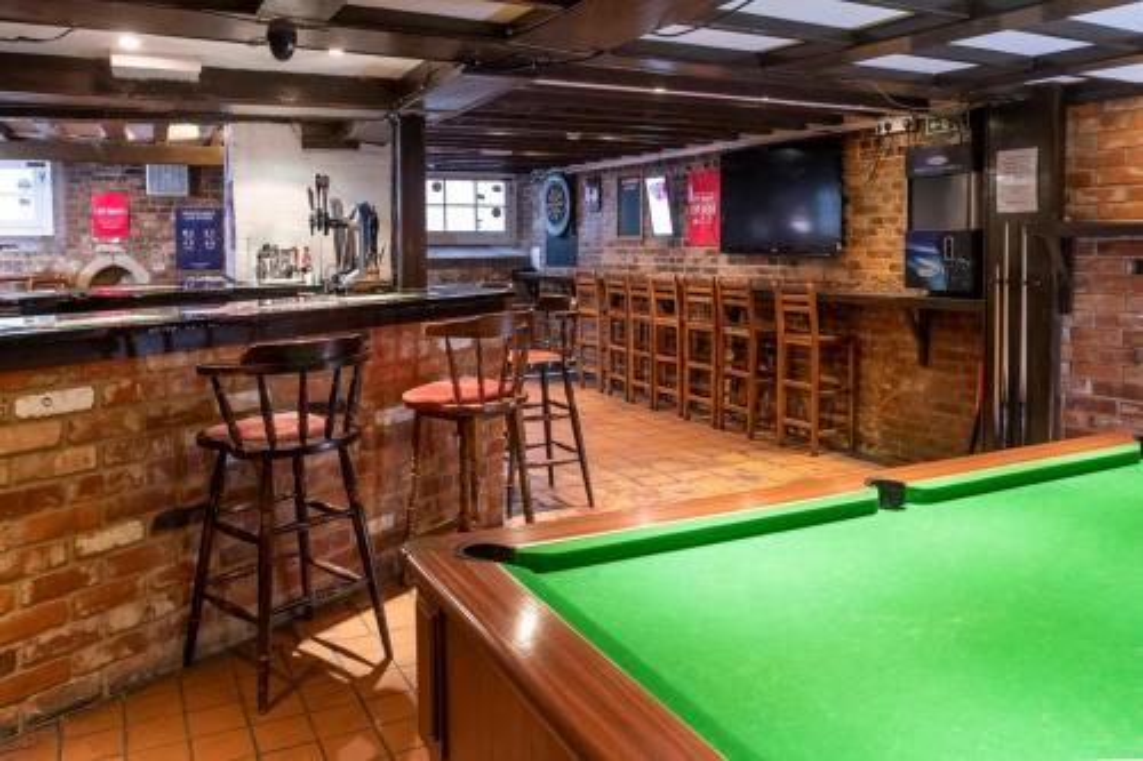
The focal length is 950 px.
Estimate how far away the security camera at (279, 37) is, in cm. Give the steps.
Edges: (281, 18), (281, 61)
Physical size ~ 15.6 cm
Apparent size = 61 - 18 = 43 px
Depth = focal length * physical size / apparent size = 950 * 15.6 / 43 = 344.7 cm
